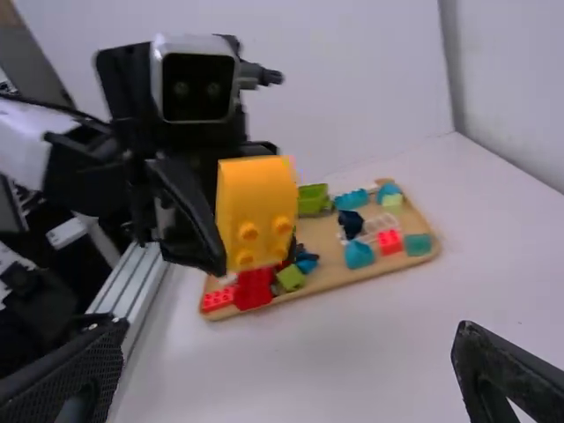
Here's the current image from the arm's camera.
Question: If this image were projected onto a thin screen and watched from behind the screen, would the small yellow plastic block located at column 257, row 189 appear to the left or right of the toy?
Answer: Right

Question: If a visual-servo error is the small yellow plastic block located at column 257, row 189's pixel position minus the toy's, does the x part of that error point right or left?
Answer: Left

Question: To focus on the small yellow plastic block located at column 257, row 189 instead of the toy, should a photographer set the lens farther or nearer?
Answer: Nearer

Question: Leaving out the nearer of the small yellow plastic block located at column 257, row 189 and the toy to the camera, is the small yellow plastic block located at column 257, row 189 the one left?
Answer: No

